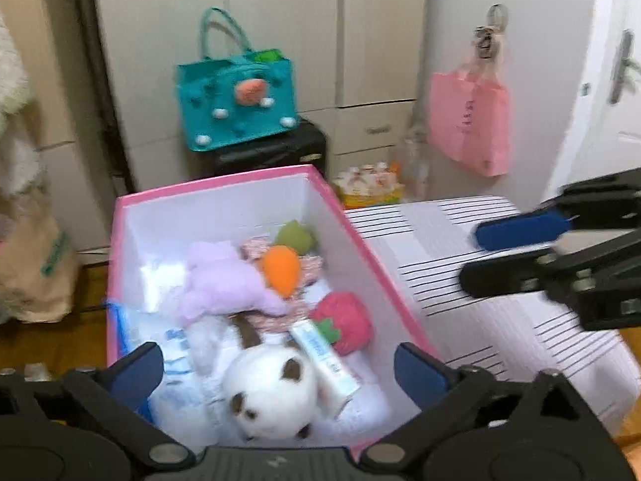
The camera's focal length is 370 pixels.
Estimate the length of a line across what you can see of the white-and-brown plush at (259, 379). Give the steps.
Real size ≈ 6.9 cm
Opposite edges: (225, 372), (317, 391)
Size in pixels = sqrt((317 - 225)^2 + (391 - 372)^2) = 94 px
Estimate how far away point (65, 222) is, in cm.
117.9
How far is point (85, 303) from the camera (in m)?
1.21
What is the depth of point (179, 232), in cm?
39.4
